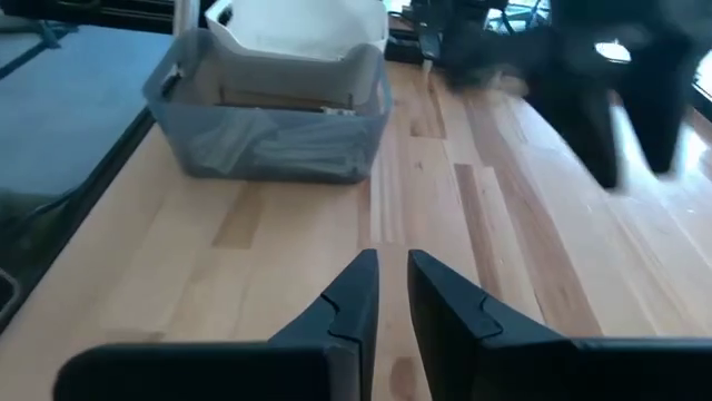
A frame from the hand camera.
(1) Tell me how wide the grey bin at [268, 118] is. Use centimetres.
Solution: 18.6
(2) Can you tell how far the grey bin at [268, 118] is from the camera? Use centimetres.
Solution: 28.5
